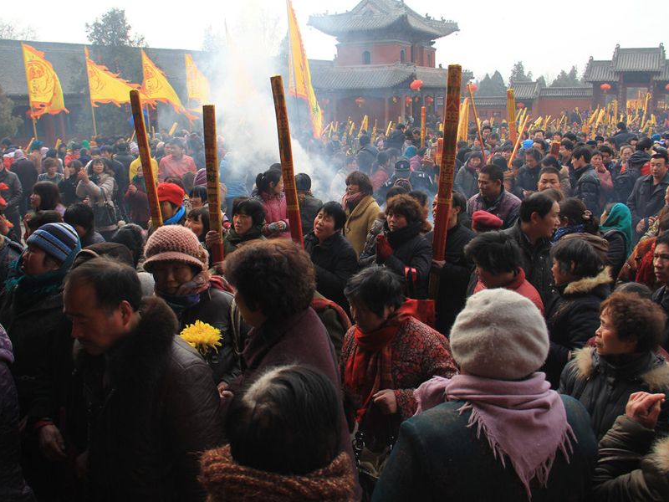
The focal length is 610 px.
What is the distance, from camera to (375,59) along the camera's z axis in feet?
116

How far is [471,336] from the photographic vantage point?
161cm

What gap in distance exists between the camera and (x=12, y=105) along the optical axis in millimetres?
20500

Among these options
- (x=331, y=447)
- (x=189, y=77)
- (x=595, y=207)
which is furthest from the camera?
(x=189, y=77)

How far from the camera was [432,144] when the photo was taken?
53.7 ft

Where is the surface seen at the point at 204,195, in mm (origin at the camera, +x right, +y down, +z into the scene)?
(-1181, -505, 5555)

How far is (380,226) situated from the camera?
169 inches

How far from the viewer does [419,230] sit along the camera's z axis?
397 cm

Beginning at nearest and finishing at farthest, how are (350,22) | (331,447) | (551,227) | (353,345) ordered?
(331,447), (353,345), (551,227), (350,22)

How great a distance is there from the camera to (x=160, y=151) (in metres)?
12.1

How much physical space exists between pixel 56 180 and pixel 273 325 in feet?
29.5

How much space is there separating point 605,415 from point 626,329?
0.32m

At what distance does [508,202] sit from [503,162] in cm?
305

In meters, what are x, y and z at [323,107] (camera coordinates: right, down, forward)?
(-0.64, -8.08, 34.47)

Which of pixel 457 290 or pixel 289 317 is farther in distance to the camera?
pixel 457 290

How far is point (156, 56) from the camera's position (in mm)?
32094

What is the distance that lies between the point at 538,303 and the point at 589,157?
15.3ft

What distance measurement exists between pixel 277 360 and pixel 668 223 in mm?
3166

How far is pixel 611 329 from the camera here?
226cm

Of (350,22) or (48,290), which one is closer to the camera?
(48,290)

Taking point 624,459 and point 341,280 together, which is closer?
point 624,459

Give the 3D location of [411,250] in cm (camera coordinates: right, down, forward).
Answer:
(49, 0, 388)

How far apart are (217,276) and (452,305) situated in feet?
5.40
